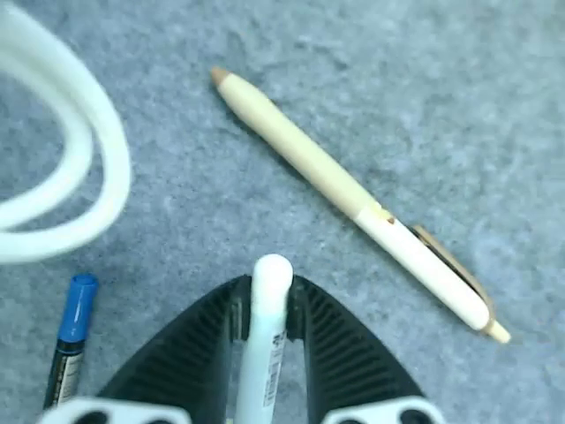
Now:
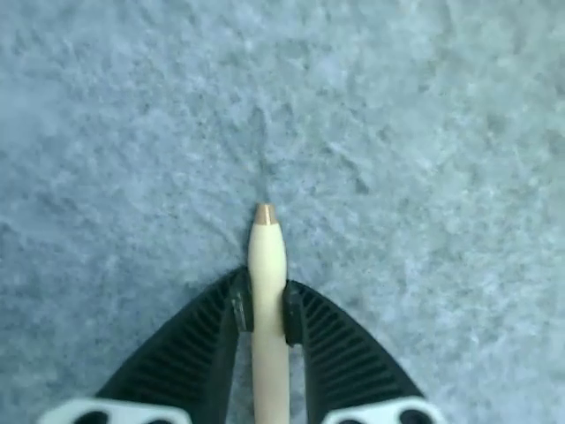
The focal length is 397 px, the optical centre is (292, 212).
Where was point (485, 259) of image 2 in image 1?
[471, 89]
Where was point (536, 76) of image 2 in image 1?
out of view
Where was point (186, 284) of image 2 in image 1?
[230, 202]
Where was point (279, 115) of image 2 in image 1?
[249, 33]
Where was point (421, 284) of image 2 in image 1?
[422, 133]
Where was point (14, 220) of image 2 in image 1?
[89, 195]
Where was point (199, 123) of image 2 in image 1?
[191, 66]
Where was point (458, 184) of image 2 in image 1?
[420, 31]
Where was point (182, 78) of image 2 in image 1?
[166, 35]
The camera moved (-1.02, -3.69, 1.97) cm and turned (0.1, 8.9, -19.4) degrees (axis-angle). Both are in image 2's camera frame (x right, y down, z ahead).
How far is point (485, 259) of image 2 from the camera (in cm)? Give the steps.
Same point in image 1: (471, 89)
Lens distortion: small
Corrected for the turn = (471, 89) rotated by (-0.1, -8.9, 19.4) degrees = (430, 150)
Disparity in y = 150 − 259 = -109 px
Pixels from centre = 150 − 212 = -62 px
Depth = (focal length × move down − pixels from centre × move ahead) / disparity = (397 × (-3.69) − (-62) × 1.97) / (-109) = (-1464.93 − (-122.14)) / (-109) = -1342.79 / (-109) = 12.3 cm
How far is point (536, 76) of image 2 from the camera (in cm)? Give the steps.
Same point in image 1: out of view, so can't triangulate
Estimated depth ≈ 11.1 cm
